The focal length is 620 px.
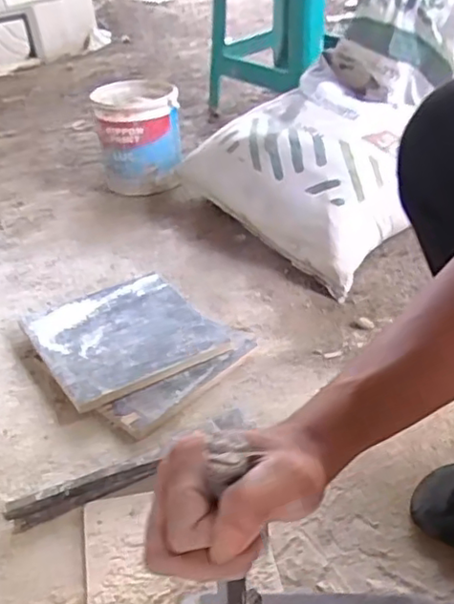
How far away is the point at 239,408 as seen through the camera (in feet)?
2.733

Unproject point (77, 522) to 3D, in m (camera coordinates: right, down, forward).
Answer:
(-0.176, 0.260, 0.693)

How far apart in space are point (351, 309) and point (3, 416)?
560 millimetres

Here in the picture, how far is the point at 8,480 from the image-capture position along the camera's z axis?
744mm

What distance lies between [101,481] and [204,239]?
1.886 ft

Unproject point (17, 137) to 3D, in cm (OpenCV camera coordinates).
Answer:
(-54.8, -41.8, 167.5)

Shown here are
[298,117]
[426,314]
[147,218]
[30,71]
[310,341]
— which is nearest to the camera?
[426,314]

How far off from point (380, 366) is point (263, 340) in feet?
1.975

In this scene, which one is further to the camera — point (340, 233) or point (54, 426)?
point (340, 233)

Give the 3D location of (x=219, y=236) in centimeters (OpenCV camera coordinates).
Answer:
(-1.6, -11.8, 119.0)

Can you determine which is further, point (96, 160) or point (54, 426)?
point (96, 160)

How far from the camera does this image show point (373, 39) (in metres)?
1.086

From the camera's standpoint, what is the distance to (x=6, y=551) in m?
0.669

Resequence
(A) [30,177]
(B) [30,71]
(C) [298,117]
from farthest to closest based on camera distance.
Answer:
(B) [30,71]
(A) [30,177]
(C) [298,117]

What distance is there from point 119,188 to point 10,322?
1.544 ft

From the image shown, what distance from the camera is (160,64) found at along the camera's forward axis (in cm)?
205.3

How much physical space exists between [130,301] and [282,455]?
748mm

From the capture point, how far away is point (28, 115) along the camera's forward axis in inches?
70.20

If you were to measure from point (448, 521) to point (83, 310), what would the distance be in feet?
2.038

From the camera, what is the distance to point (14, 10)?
6.833 ft

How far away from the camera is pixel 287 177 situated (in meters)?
1.067

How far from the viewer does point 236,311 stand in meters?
1.027

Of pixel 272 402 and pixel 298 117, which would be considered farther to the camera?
pixel 298 117
